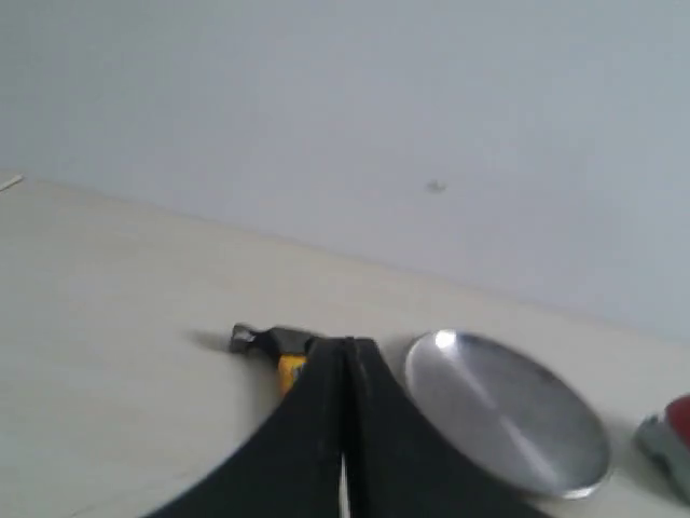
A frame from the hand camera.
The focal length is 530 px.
- What's the z-distance of the spot at pixel <124, 168> from the camera?
Options: 0.437 metres | 0.701 metres
- 0.701 metres
- What's the spatial distance between the spot at pixel <225, 439> and the spot at pixel <466, 500>?
Options: 0.360 metres | 0.618 metres
- 0.360 metres
- Checking: how far is the spot at pixel <252, 255> from my camera right now?
Options: 1.027 metres | 0.664 metres | 2.450 metres | 1.586 metres
- 0.664 metres
